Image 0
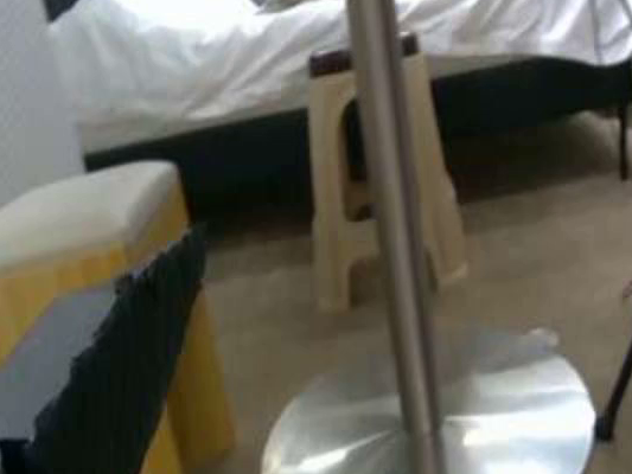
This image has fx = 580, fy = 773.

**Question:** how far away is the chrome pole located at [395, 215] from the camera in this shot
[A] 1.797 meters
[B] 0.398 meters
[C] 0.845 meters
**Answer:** C

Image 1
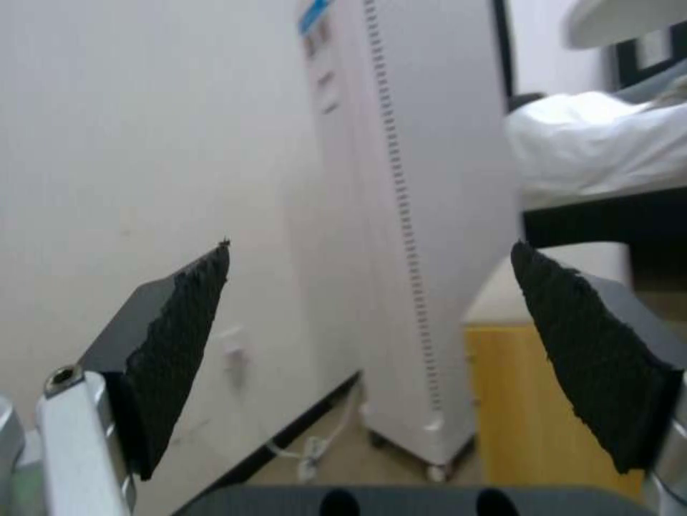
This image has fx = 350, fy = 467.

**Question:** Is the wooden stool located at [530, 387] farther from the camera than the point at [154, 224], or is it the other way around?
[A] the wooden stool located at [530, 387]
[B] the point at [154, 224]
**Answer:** B

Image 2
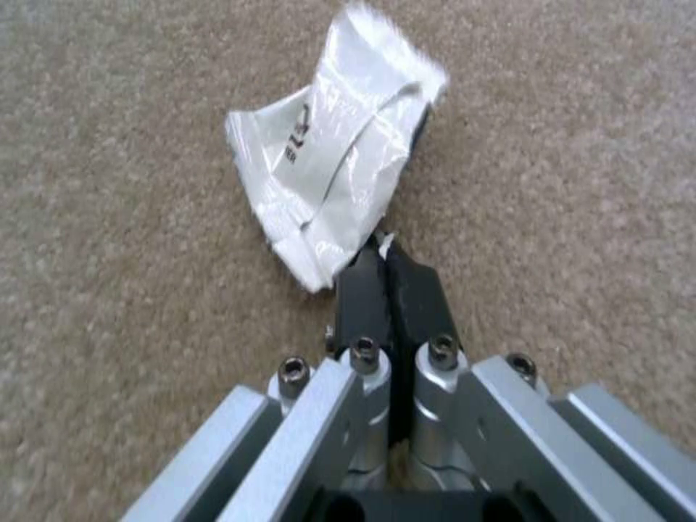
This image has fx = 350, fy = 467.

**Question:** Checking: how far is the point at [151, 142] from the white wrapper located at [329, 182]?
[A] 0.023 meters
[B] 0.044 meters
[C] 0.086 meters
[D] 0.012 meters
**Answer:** C

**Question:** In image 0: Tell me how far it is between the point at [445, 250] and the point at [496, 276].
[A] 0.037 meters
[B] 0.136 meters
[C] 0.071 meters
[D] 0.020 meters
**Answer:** B

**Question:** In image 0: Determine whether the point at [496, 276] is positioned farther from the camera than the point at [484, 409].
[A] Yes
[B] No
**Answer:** A

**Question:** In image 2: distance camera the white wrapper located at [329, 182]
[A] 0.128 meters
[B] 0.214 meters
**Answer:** A

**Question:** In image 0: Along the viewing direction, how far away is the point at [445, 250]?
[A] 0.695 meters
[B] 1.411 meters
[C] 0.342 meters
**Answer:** B

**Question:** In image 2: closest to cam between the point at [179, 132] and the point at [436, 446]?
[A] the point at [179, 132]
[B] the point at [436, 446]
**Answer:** B

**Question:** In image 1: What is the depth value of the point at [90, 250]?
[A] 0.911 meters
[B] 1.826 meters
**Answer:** A

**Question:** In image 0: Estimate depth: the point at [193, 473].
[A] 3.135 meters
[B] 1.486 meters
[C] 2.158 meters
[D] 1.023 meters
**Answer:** D

